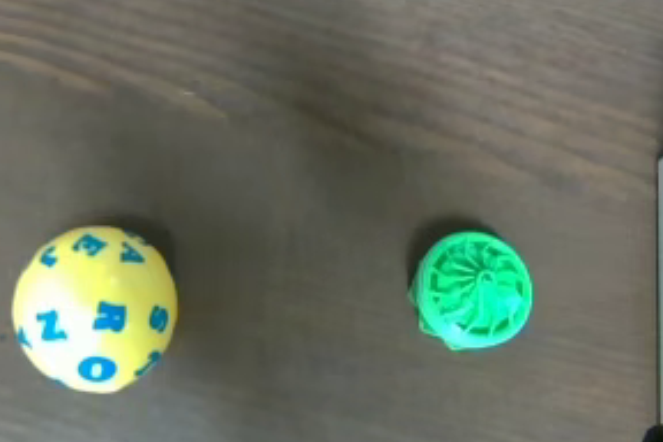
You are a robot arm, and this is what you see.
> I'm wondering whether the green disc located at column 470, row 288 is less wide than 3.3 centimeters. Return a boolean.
false
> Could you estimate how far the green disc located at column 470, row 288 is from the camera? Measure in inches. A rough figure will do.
Around 13 inches.
